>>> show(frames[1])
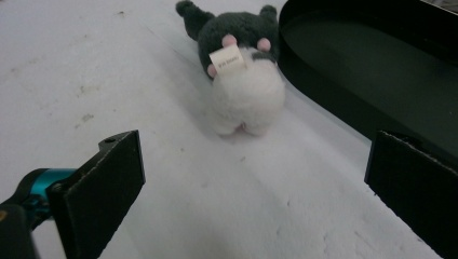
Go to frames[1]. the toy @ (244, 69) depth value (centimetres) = 14.0
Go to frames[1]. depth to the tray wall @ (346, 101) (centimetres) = 17.5
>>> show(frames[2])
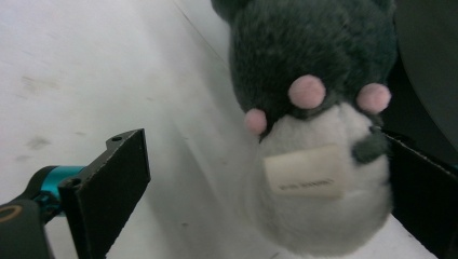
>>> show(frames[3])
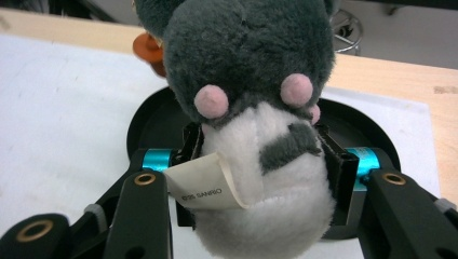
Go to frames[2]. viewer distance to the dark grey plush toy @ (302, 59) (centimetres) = 7.1
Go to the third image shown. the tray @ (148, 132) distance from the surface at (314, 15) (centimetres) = 27.8
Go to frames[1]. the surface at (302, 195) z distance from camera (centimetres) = 15.6
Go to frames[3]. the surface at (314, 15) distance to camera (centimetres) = 6.3
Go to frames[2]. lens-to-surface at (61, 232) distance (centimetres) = 9.4
